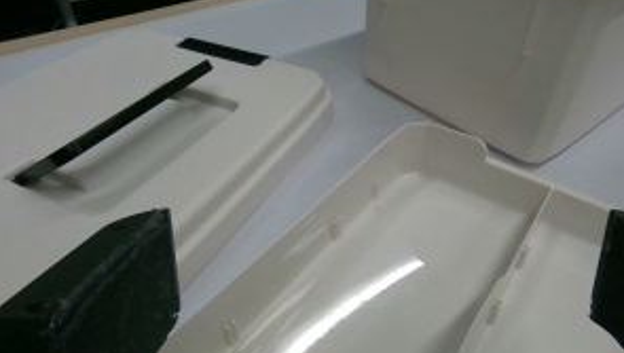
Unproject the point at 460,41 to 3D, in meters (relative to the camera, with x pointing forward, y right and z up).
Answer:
(0.270, 0.088, 0.080)

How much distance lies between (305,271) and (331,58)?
0.759 ft

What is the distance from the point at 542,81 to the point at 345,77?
0.528 ft

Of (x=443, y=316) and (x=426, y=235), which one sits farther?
(x=426, y=235)

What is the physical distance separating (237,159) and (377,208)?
78mm

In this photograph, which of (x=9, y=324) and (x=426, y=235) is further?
(x=426, y=235)

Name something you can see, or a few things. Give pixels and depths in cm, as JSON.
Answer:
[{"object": "shallow white tray", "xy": [405, 292], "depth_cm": 20.5}, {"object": "bin", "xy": [531, 39], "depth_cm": 23.4}]

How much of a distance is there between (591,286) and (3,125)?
316mm

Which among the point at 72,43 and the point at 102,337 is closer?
the point at 102,337

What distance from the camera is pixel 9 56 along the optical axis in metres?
0.39

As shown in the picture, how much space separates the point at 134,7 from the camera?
67.21 inches

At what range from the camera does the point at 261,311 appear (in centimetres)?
19.4

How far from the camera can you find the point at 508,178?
0.785ft

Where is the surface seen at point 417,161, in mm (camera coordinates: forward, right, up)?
(268, 63, 8)

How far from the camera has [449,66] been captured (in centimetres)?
28.5

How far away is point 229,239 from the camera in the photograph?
23.1 cm

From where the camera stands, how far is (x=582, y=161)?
0.28 metres

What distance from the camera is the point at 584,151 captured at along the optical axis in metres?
0.29
